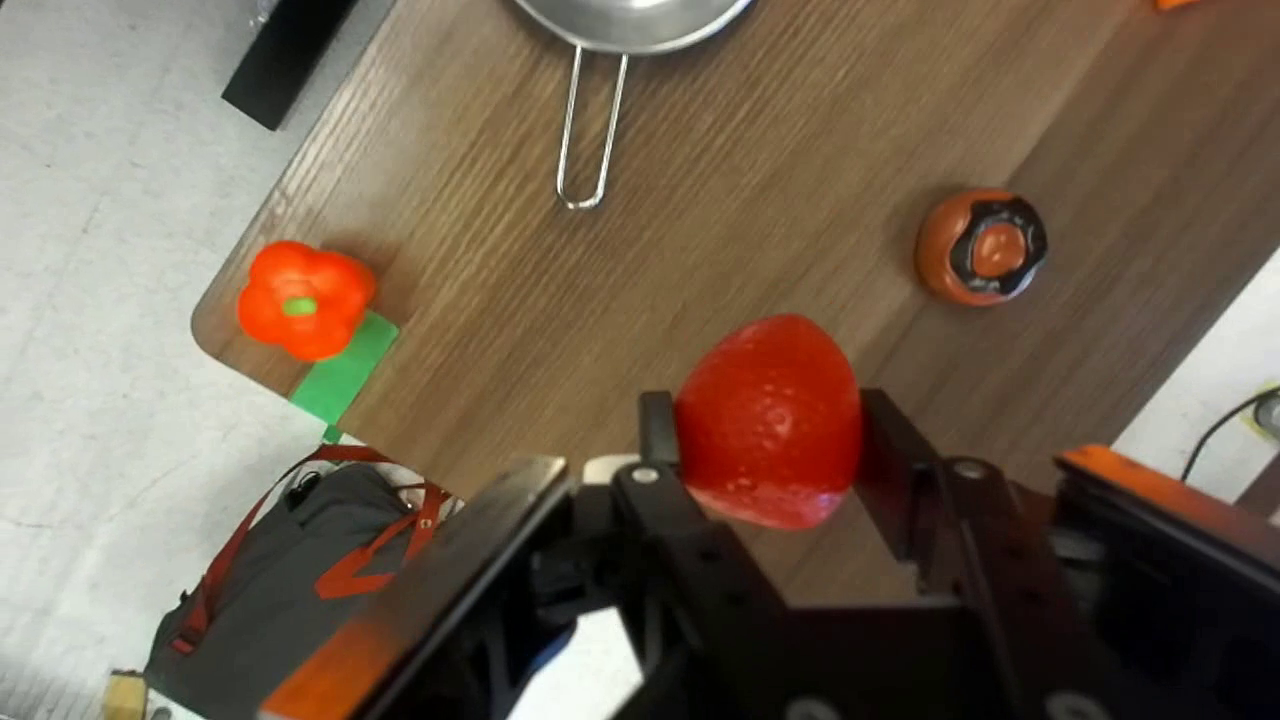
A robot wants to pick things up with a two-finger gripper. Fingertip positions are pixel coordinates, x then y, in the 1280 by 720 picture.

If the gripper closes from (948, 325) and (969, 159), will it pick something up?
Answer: Yes

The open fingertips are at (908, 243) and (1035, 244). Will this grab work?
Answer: Yes

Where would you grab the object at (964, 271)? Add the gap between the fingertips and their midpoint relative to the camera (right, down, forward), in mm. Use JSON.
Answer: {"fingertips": [[951, 319], [993, 168]], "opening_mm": 79, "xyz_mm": [171, -60, 380]}

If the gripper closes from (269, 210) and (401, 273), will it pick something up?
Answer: No

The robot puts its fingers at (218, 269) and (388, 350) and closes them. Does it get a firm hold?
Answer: Yes

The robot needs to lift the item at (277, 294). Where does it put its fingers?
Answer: [[230, 268], [390, 325]]

